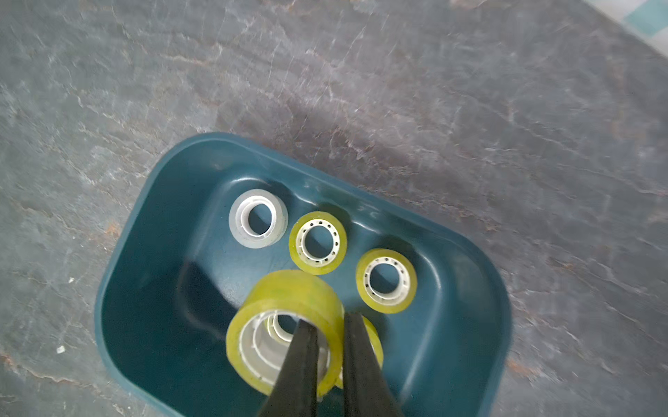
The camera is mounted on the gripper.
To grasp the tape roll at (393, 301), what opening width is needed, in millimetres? 48
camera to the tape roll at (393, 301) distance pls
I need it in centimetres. 18.6
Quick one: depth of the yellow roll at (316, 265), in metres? 0.193
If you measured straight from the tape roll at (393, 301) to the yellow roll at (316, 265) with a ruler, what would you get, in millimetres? 67
